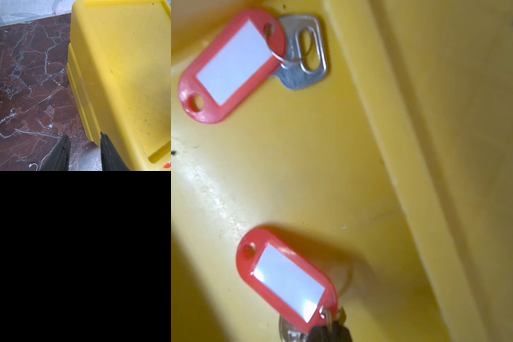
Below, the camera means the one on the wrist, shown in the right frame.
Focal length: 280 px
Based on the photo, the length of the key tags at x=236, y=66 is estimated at 49 mm.
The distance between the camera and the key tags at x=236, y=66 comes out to 107 mm.
